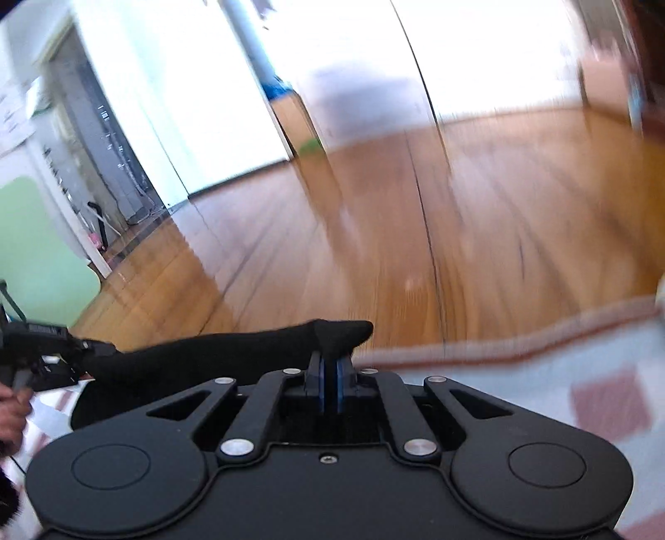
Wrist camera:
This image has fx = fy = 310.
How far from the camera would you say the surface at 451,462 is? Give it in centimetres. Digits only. 5.2
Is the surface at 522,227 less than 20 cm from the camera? no
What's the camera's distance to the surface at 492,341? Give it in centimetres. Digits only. 25.8
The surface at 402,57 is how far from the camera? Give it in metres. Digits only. 0.890
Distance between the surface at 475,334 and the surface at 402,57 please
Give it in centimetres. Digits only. 110.6
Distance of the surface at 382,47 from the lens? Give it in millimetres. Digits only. 881
